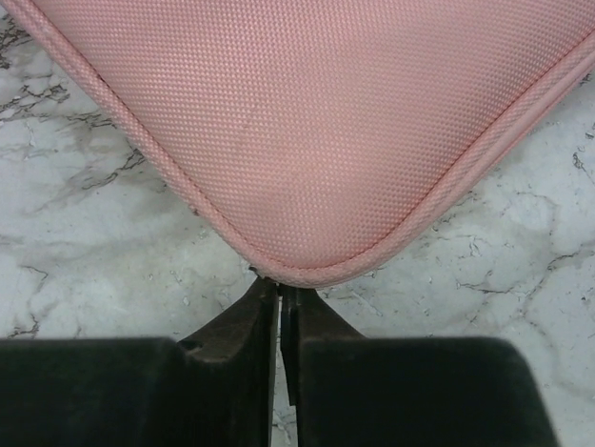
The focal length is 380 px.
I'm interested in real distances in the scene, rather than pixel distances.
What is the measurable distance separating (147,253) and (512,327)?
0.200 m

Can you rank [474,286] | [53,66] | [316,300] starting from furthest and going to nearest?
[53,66] > [474,286] > [316,300]

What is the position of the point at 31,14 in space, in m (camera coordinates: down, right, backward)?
(-0.066, -0.085, -0.119)

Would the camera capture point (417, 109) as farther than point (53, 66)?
No

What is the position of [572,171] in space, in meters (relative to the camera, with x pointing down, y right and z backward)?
(-0.029, 0.152, -0.204)

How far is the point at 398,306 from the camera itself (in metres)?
0.197

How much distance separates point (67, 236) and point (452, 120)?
203 mm

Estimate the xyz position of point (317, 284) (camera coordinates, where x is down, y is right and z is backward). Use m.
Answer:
(0.018, 0.006, -0.108)

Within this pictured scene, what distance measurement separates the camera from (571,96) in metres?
0.209

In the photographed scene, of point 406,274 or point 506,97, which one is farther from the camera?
point 406,274

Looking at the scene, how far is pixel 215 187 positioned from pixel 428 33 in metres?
0.079

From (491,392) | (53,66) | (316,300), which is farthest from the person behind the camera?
(53,66)

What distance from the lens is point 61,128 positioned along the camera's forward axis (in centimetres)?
21.5

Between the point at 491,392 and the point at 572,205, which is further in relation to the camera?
the point at 572,205

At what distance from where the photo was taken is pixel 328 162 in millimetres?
106

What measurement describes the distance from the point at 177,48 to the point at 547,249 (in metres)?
0.203

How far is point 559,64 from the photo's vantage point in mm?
114

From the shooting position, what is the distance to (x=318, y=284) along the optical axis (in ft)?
0.353

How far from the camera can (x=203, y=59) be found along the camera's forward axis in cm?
10.8

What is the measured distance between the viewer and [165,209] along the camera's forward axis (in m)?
0.207

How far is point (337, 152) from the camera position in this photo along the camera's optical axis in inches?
4.18

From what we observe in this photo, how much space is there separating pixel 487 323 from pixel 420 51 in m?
0.148

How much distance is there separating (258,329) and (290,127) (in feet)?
0.184
